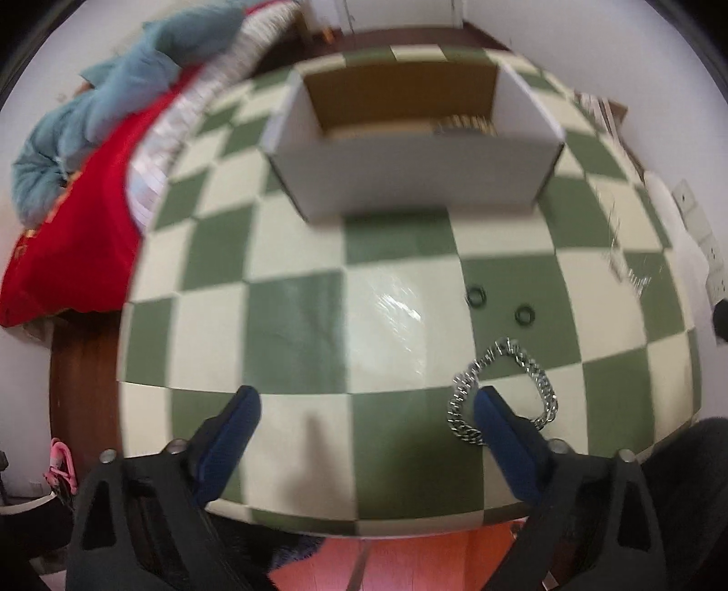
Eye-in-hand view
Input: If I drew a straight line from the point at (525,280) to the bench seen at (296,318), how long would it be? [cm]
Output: They're about 15.1 centimetres apart.
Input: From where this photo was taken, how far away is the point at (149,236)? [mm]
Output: About 233 millimetres from the camera.
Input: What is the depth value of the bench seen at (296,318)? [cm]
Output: Maybe 17.5 centimetres.
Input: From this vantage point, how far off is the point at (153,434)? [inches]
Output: Looks like 6.5 inches.
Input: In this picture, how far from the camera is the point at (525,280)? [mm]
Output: About 160 millimetres.
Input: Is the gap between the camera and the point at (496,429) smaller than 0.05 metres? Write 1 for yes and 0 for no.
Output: 0
